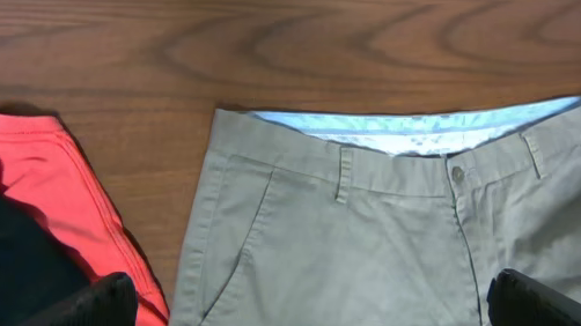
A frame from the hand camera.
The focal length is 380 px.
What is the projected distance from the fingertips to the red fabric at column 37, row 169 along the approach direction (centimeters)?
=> 20.1
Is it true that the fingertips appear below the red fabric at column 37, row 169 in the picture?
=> yes
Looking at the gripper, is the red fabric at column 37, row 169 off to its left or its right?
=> left
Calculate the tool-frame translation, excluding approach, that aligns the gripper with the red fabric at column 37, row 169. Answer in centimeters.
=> 22.9 left, 7.2 down
